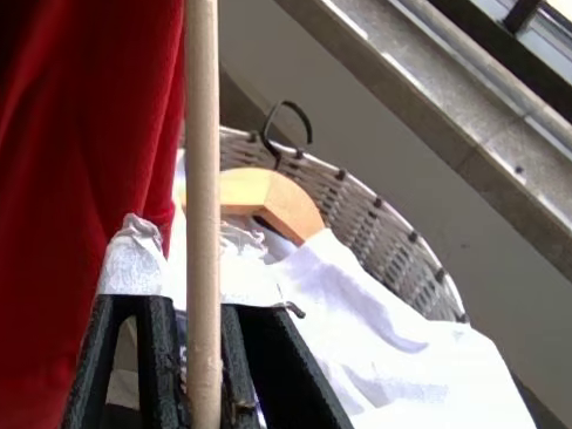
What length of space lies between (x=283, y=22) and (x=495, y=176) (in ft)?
1.03

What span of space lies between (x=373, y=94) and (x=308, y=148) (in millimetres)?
150

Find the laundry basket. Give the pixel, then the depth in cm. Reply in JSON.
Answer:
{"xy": [395, 240], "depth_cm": 65.4}

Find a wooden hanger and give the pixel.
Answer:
[261,197]

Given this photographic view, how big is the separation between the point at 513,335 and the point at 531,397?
82mm

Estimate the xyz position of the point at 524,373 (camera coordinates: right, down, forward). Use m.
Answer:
(0.269, 0.187, 0.933)

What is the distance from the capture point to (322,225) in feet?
2.04

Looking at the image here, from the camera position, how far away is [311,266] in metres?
0.60

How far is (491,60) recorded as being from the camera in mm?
874

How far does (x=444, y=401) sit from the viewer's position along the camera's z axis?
1.761 feet

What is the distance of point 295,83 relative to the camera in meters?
0.99

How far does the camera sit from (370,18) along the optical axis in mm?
903

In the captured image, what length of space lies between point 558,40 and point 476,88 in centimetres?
8.6

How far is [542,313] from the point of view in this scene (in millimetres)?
871

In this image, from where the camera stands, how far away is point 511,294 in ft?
2.93

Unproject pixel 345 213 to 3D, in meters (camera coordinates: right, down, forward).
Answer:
(0.048, 0.002, 0.673)
